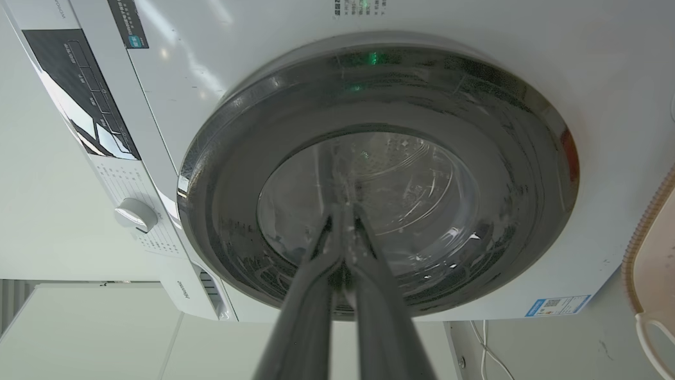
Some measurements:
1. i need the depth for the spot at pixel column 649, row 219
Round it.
Approximately 0.38m.
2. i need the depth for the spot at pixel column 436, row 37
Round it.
Approximately 0.30m.
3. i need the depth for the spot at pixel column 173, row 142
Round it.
Approximately 0.40m.
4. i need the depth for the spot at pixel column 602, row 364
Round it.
Approximately 0.61m.
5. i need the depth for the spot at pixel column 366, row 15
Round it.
Approximately 0.29m.
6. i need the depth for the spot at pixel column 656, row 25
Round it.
Approximately 0.30m.
